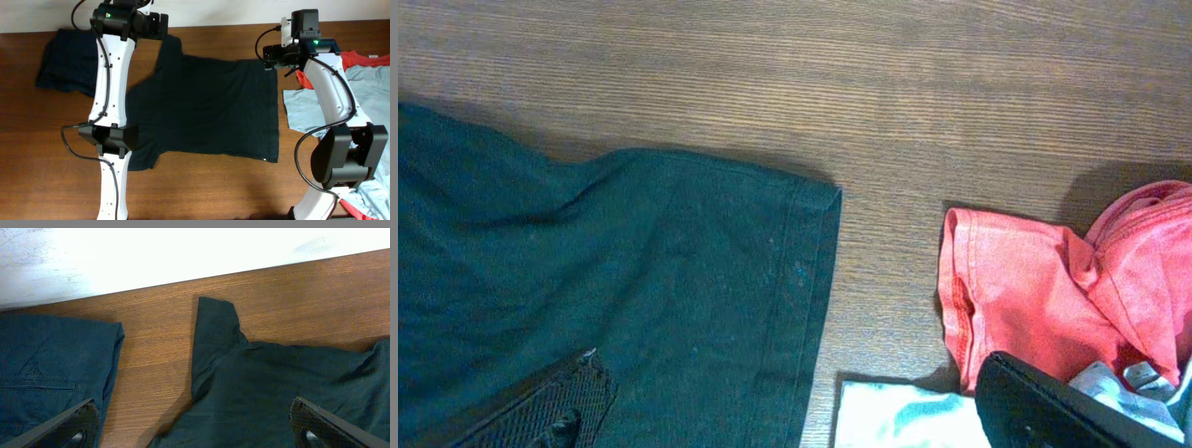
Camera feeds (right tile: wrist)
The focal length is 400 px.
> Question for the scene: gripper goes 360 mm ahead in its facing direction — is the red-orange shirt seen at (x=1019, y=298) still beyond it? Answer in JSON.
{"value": false}
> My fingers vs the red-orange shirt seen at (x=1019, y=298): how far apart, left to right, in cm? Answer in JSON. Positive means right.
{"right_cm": 14.8}
